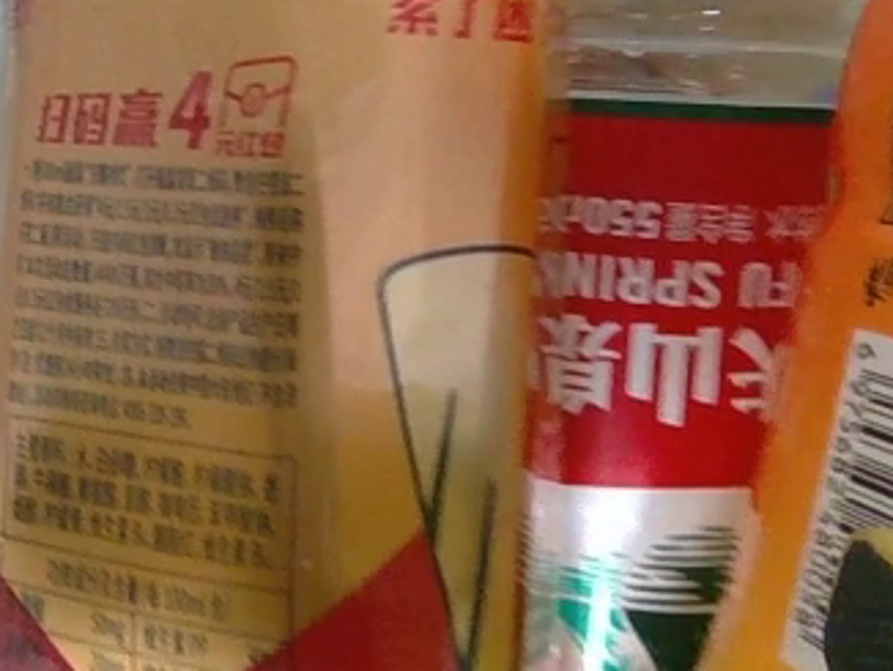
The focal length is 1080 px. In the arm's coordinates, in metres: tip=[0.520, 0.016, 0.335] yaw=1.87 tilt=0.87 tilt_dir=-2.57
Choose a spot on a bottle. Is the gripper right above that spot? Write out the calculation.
Bottle: pixel (236, 590)
Going straight down, the gripper lands at: (331, 575)
Offset right in the image ≈ -0.008 m
Offset up in the image ≈ -0.002 m
Image right, in the arm's axes = (cos(yaw), sin(yaw)) = (cos(1.87), sin(1.87)) = (-0.295, 0.956)
Image up, in the arm's axes = (-sin(yaw), cos(yaw)) = (-0.956, -0.295)
Move = offset right · image right + offset up · image up = -0.008 · (-0.295, 0.956) + (-0.002) · (-0.956, -0.295) = (0.004, -0.007) m
Goal = tip + move = (0.520, 0.016) + (0.004, -0.007) = (0.524, 0.009) m
Distance to move = √(0.004² + (-0.007)²) = 0.008 m
Lined up (within 0.02 m)? 0.008 < 0.02, so yes
